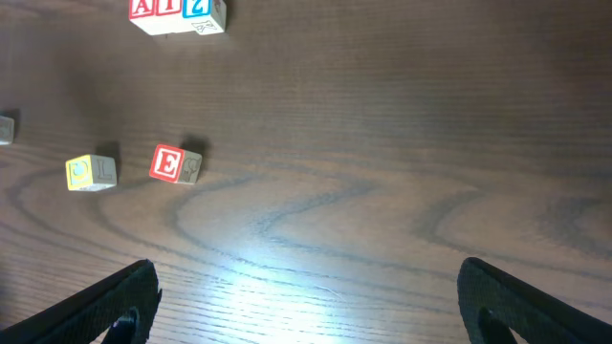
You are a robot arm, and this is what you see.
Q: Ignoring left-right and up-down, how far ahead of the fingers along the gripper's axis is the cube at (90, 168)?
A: 19.4 cm
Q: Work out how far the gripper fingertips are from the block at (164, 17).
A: 29.6 cm
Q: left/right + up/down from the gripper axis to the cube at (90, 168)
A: Left by 20.4 cm and down by 4.9 cm
